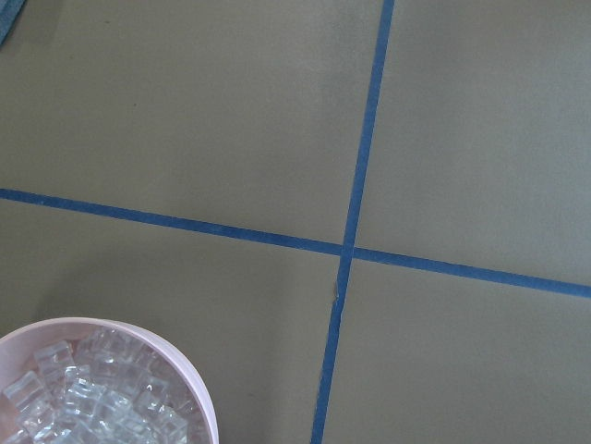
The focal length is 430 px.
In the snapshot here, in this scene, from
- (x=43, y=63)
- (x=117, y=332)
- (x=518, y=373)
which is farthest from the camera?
(x=43, y=63)

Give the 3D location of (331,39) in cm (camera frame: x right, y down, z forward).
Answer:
(3.3, -16.9, 39.9)

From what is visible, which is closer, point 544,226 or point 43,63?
point 544,226

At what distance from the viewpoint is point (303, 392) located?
0.38 meters

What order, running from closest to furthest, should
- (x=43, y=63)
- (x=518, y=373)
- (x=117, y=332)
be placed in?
(x=117, y=332), (x=518, y=373), (x=43, y=63)

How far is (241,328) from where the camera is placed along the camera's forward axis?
384 millimetres

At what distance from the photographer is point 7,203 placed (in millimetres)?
405

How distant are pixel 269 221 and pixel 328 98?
0.13m

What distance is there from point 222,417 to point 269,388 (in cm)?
5.0

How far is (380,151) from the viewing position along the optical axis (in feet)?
1.28

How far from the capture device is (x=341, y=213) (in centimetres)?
38.7

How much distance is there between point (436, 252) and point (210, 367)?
227 millimetres

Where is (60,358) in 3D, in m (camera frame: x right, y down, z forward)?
(-0.192, 0.112, 0.346)

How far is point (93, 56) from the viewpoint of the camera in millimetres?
410

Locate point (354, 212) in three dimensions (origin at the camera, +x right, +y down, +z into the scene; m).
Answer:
(0.052, -0.008, 0.386)

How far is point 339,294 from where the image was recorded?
1.253 ft

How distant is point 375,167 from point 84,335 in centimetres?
28.4

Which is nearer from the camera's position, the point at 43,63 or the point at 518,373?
the point at 518,373

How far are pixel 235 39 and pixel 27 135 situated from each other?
0.22 m

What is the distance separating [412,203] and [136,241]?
0.838ft

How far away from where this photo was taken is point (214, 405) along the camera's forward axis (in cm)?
38.1

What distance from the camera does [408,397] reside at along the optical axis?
0.37 m
